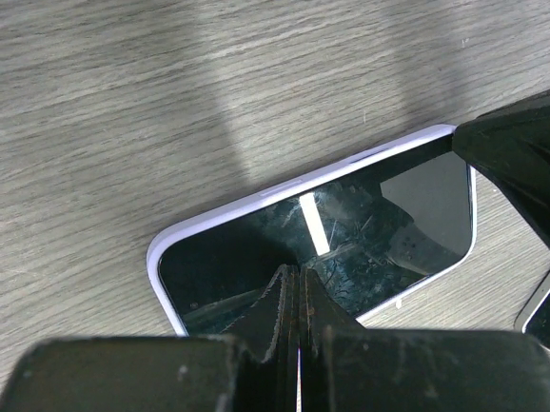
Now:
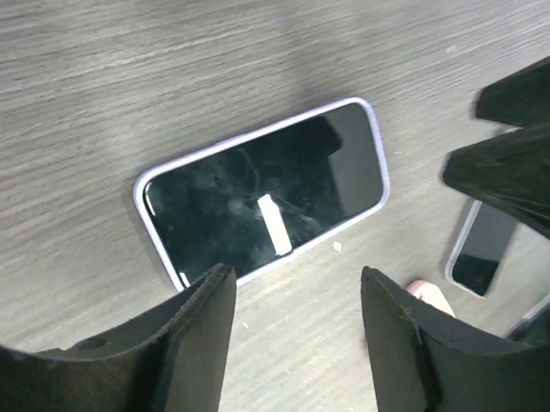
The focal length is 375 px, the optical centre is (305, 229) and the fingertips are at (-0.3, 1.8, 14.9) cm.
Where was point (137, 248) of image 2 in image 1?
[151, 319]
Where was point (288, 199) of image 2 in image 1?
[348, 261]
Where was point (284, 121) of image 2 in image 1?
[357, 160]
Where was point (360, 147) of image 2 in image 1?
[451, 189]
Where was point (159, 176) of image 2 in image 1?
[180, 243]
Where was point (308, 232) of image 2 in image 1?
[369, 300]
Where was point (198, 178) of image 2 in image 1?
[234, 241]
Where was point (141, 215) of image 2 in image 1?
[154, 292]
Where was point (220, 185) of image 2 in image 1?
[262, 247]
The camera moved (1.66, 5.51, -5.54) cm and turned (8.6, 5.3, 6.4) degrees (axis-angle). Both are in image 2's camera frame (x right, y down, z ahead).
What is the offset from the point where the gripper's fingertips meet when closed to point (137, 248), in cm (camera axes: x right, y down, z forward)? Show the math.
In image 1: (151, 319)
Lens distortion: small
Corrected for the turn = (151, 319) rotated by (-8.6, -5.3, -6.4) degrees = (115, 408)
Parallax in y = 408 - 248 = 160 px
Pixels from centre = 408 - 229 = 179 px
Depth = (focal length * move down - pixels from centre * move ahead) / parallax = (375 * 5.51 - 179 * (-5.54)) / 160 = (2066.25 - (-991.66)) / 160 = 3057.91 / 160 = 19.1 cm
Right of the camera = (x - centre x) * depth / focal length = (137 - 305) * 19.1 / 375 = -8.6 cm
Down from the camera = (y - centre y) * depth / focal length = (248 - 229) * 19.1 / 375 = 1.0 cm
Offset = (right, down, depth) - fingertips = (-8.6, 1.0, 19.1) - (-0.3, 1.8, 14.9) = (-8.3, -0.8, 4.2) cm
Between the fingers? no
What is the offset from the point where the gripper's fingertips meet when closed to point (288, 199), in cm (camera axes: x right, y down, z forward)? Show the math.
In image 1: (348, 261)
Lens distortion: small
Corrected for the turn = (348, 261) rotated by (-8.6, -5.3, -6.4) degrees = (320, 315)
Parallax in y = 315 - 199 = 116 px
Pixels from centre = 315 - 229 = 86 px
Depth = (focal length * move down - pixels from centre * move ahead) / parallax = (375 * 5.51 - 86 * (-5.54)) / 116 = (2066.25 - (-476.44)) / 116 = 2542.69 / 116 = 21.9 cm
Right of the camera = (x - centre x) * depth / focal length = (288 - 305) * 21.9 / 375 = -1.0 cm
Down from the camera = (y - centre y) * depth / focal length = (199 - 229) * 21.9 / 375 = -1.8 cm
Offset = (right, down, depth) - fingertips = (-1.0, -1.8, 21.9) - (-0.3, 1.8, 14.9) = (-0.7, -3.6, 7.0) cm
Between the fingers? no
